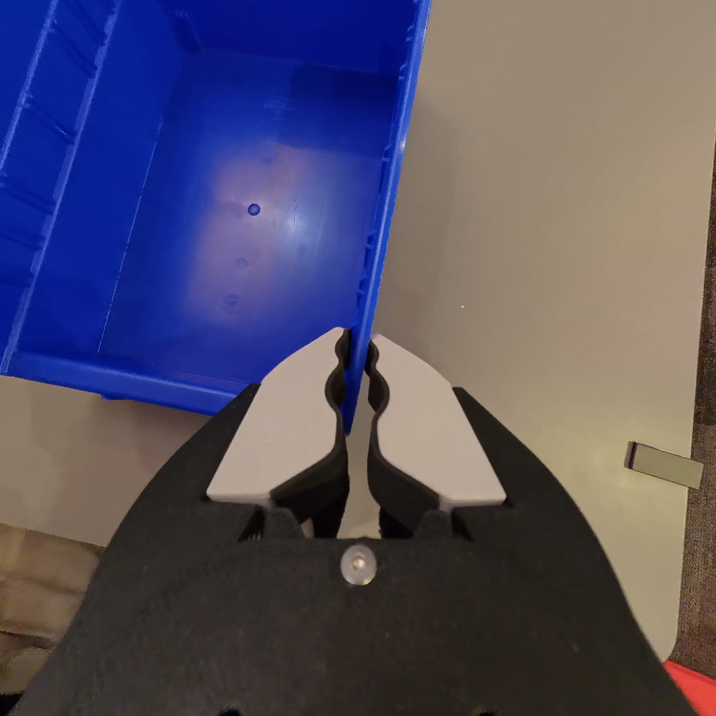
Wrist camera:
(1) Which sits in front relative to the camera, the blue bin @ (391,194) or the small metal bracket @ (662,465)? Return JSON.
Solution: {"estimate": "blue bin"}
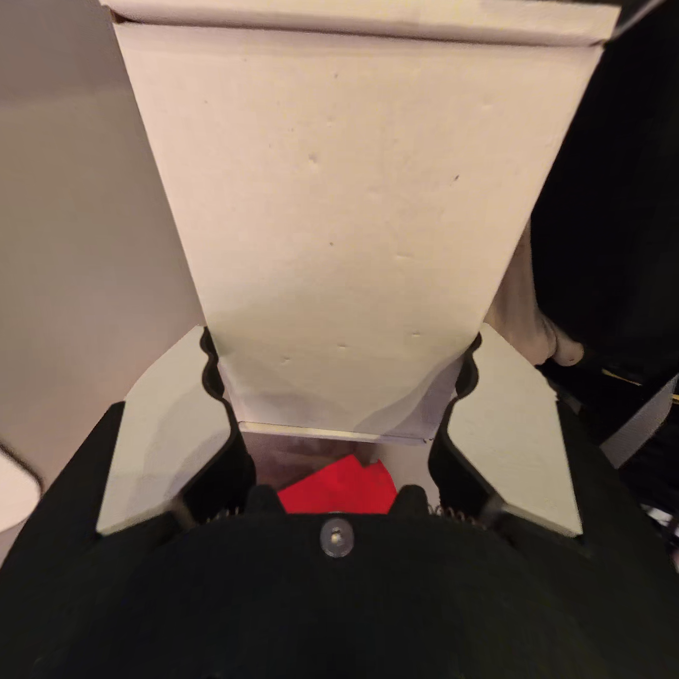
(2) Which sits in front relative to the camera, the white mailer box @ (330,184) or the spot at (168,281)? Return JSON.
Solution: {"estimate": "white mailer box @ (330,184)"}
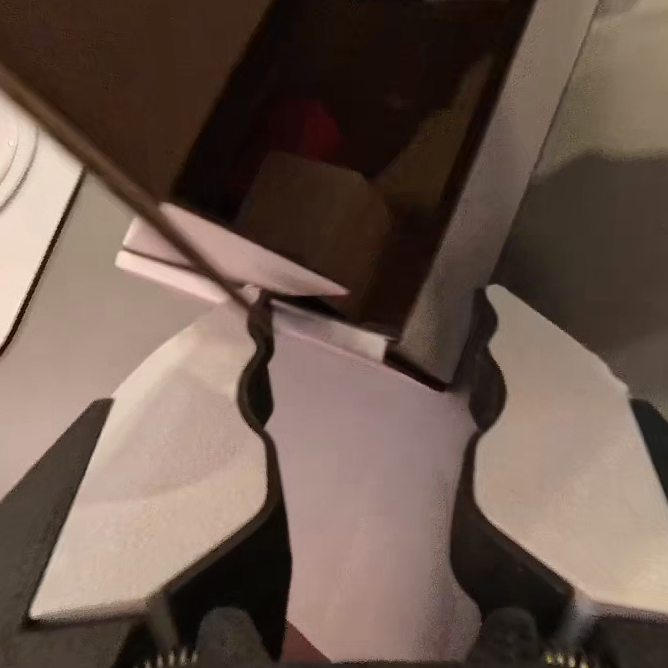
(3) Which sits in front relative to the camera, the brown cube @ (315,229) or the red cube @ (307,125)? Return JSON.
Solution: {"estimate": "brown cube"}
